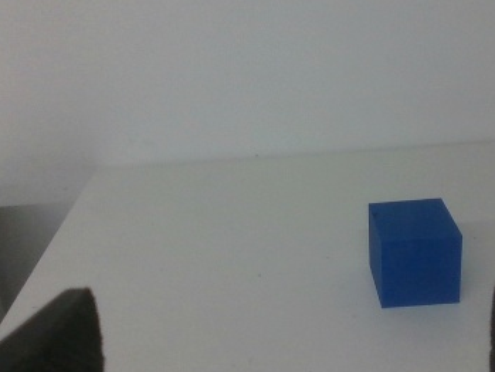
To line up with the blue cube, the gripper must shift right.
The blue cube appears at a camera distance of 16.1 in.
